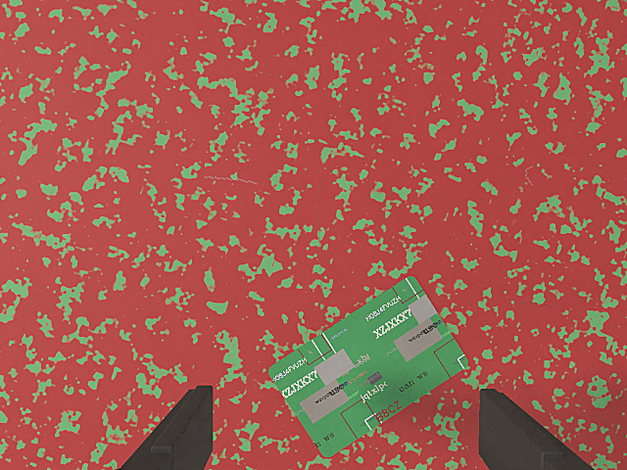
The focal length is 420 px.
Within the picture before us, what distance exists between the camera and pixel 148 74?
0.659 ft

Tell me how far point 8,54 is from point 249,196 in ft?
0.428

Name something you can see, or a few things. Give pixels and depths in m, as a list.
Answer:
- card (368, 366): 0.208 m

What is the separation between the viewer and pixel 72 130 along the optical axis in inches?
7.88

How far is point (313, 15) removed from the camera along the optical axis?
0.203 m

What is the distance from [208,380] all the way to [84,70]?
0.160m

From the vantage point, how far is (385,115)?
20.6 cm

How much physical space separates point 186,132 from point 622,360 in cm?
24.5

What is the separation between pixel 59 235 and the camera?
0.201 m

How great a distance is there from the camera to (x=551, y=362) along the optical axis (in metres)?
0.212

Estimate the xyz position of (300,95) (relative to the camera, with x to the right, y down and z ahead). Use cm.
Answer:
(-0.6, -6.7, 20.4)

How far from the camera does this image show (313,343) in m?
0.207

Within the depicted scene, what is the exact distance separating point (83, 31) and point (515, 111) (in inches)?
8.32

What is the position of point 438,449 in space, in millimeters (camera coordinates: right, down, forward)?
(63, 108, 212)

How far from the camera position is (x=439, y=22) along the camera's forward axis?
0.674 feet
